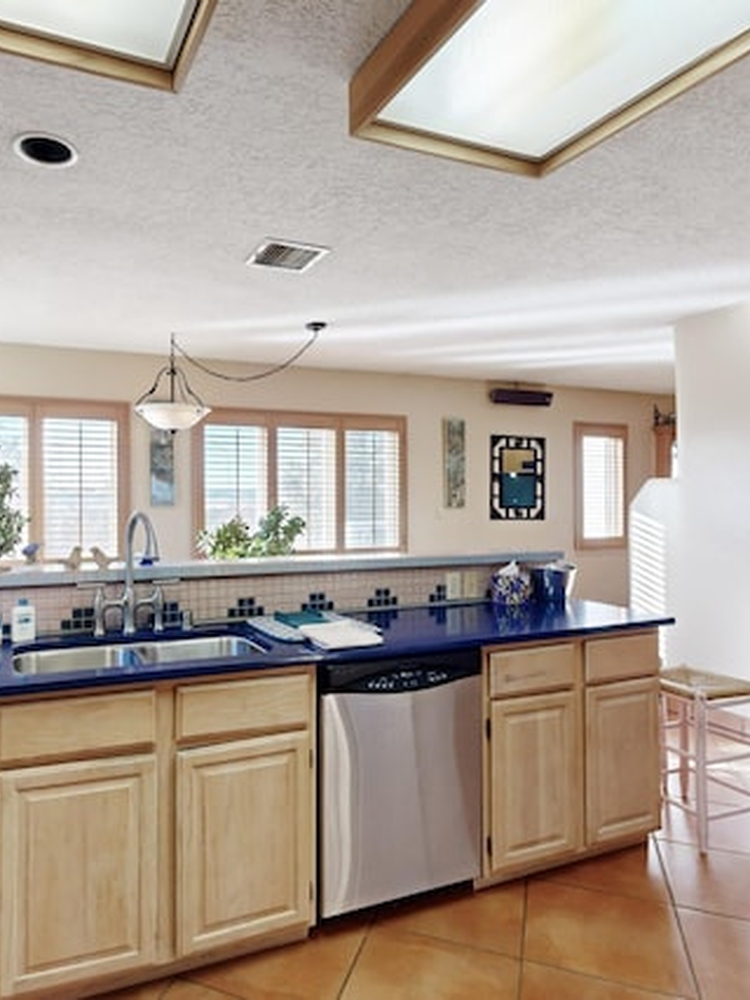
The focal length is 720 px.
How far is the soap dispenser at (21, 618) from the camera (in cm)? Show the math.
Endpoints: (22, 598), (23, 644)
True span ≈ 14.6 cm
Span in the image = √((23 - 22)² + (644 - 598)²) = 46 px
Distance = focal length × true span / span in the image = 720 × 14.6 / 46 = 228.5 cm
